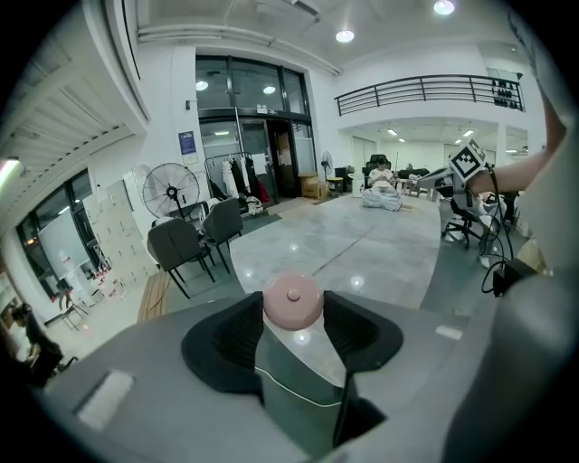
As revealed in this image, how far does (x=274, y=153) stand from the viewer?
402.4 centimetres

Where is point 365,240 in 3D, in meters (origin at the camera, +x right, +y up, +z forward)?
(0.255, -0.049, 0.431)

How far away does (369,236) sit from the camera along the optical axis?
1.480 ft

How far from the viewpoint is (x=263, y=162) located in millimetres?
3338

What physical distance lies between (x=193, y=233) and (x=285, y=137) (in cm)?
387.5

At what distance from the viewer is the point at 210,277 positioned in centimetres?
128.7

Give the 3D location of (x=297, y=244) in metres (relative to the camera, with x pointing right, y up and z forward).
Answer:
(0.021, -0.063, 0.480)

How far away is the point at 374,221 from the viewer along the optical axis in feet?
1.812

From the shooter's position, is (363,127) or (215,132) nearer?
(215,132)

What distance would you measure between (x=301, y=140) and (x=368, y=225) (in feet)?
14.210

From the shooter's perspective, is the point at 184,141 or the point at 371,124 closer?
the point at 184,141

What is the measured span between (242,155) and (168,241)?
2.665 m

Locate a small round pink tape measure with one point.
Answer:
[291, 297]

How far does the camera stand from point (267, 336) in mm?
840

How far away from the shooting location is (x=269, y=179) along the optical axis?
359.7 centimetres

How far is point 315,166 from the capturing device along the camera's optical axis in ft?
14.661

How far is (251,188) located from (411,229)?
114.03 inches

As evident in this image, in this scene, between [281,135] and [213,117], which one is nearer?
[213,117]
